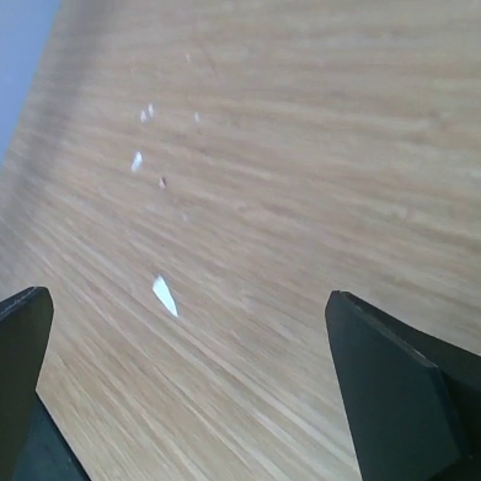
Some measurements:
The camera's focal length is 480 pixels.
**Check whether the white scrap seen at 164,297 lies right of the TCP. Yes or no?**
no

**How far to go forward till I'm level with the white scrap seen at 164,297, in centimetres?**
Close to 10.1 centimetres.

